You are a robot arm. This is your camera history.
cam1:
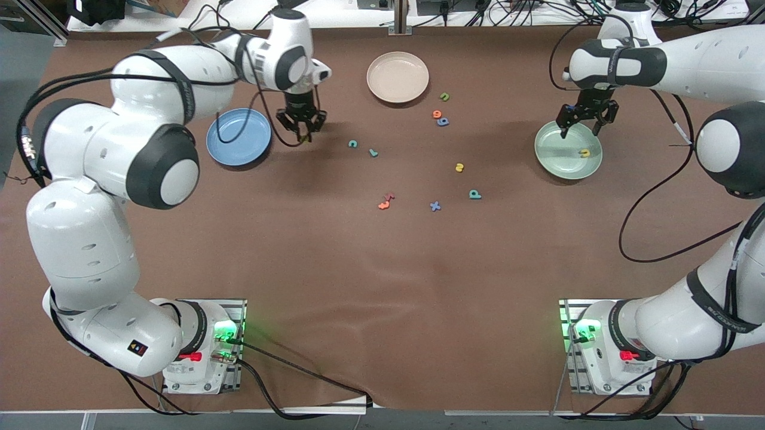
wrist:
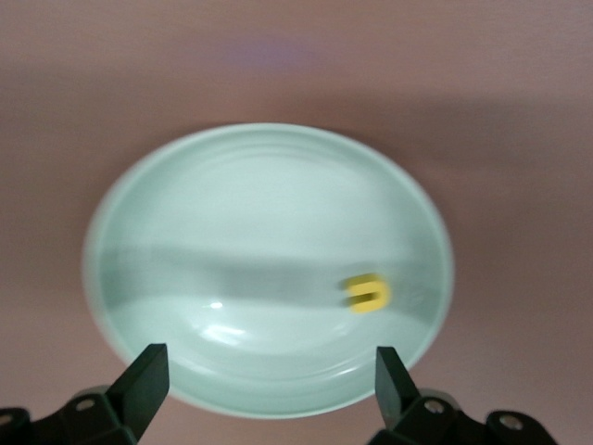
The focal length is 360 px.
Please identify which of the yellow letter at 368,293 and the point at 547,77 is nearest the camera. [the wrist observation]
point at 547,77
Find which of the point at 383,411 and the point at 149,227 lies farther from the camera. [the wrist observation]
point at 149,227
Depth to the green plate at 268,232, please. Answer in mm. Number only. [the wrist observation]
205
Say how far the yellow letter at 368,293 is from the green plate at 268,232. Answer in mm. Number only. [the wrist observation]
72
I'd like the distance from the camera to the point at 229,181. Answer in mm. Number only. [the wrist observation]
190
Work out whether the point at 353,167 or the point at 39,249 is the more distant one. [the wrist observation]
point at 39,249
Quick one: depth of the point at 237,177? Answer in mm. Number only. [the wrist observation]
189
